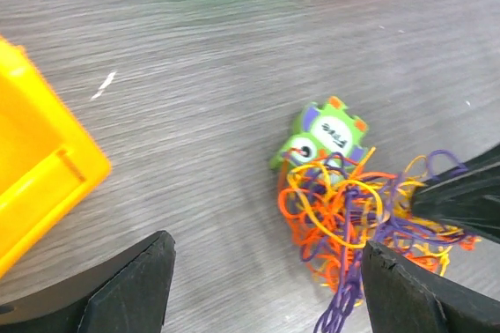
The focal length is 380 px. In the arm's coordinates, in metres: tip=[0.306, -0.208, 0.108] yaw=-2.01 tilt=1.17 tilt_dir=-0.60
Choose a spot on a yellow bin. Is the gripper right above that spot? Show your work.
Yellow bin: pixel (3, 160)
Going straight down, the gripper lands at: (214, 269)
Gap right in the image ≈ -0.119 m
Gap up in the image ≈ 0.053 m
Image right, in the arm's axes = (cos(yaw), sin(yaw)) = (cos(-2.01), sin(-2.01)) = (-0.425, -0.905)
Image up, in the arm's axes = (-sin(yaw), cos(yaw)) = (0.905, -0.425)
Move = gap right * image right + gap up * image up = -0.119 * (-0.425, -0.905) + 0.053 * (0.905, -0.425) = (0.099, 0.085) m
Target = tip + move = (0.306, -0.208) + (0.099, 0.085) = (0.405, -0.123) m
Length of the move = sqrt(0.099^2 + 0.085^2) = 0.130 m
Lined up (within 0.02 m)? 0.130 >= 0.02, so no
